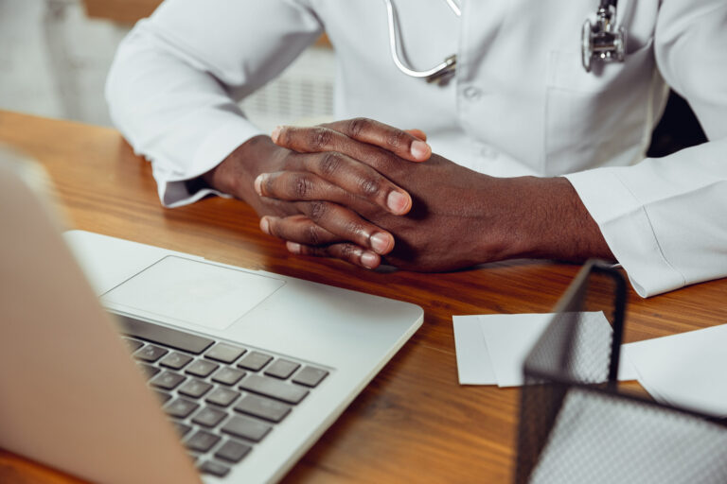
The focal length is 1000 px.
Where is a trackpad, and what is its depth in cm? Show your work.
Location: (192, 293)
Edge pixels: (101, 297), (283, 284)
Span in the image = √((283 - 101)² + (297 - 284)²) = 182 px
Physical span ≈ 11.4 cm
Distance from the camera = focal length × physical span / span in the image = 1000 × 11.4 / 182 = 62.6 cm
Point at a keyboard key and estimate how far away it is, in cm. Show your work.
Location: (163, 335)
Edge pixels: (114, 315), (208, 347)
Span in the image = √((208 - 114)² + (347 - 315)²) = 99 px
Physical span ≈ 5.6 cm
Distance from the camera = focal length × physical span / span in the image = 1000 × 5.6 / 99 = 56.6 cm
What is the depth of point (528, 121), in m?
0.914
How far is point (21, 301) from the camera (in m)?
0.416
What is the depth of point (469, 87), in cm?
91.0
